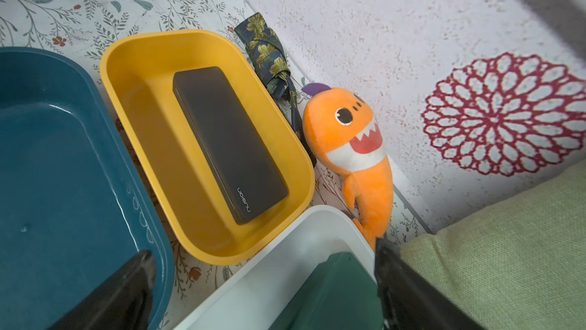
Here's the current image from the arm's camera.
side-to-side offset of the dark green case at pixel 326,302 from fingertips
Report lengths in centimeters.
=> right: 6
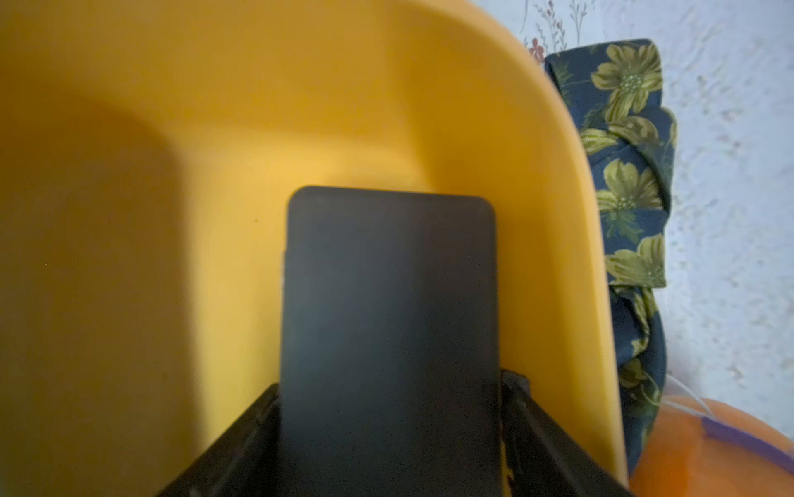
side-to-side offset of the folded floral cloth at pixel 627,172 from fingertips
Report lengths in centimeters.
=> right: 12
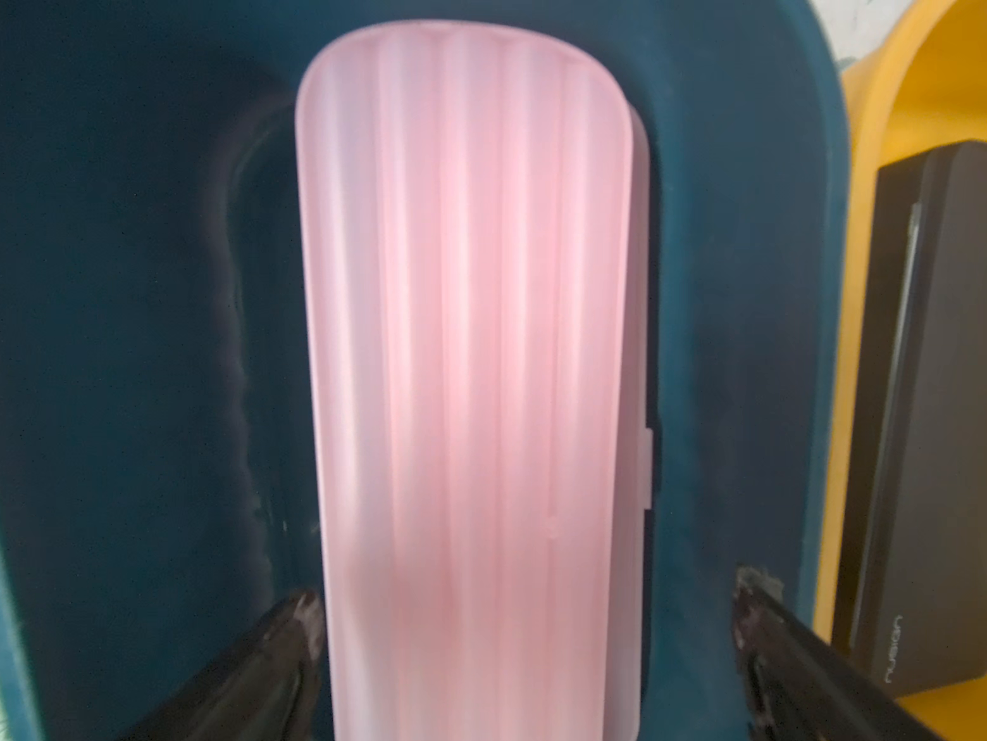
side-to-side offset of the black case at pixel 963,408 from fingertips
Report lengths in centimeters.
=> right: 16
